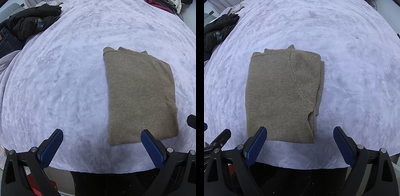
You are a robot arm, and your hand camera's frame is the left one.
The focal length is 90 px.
By what amount is the spot at pixel (56, 108) deeper than the brown knit sweater seen at (139, 96)?
A. 13 cm
B. 46 cm
C. 24 cm
D. 7 cm
D
Say the depth of the spot at pixel (53, 86).
A. 22 cm
B. 46 cm
C. 32 cm
C
The spot at pixel (163, 53) and the spot at pixel (73, 36): which one is nearer to the camera?
A. the spot at pixel (163, 53)
B. the spot at pixel (73, 36)
A
Could you estimate how far the pale lilac bedspread seen at (64, 84) is from the camera?
A. 131 cm
B. 50 cm
C. 31 cm
D. 81 cm
C
Let me know the depth of the spot at pixel (134, 100).
A. 13 cm
B. 23 cm
B
